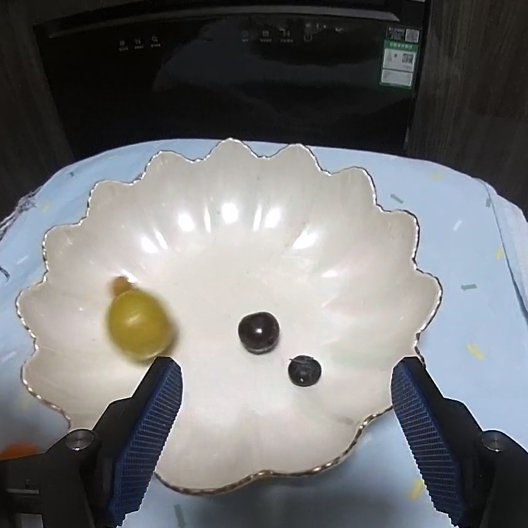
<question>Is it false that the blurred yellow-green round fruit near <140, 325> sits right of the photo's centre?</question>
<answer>yes</answer>
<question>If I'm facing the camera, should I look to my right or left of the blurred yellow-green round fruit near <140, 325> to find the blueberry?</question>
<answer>left</answer>
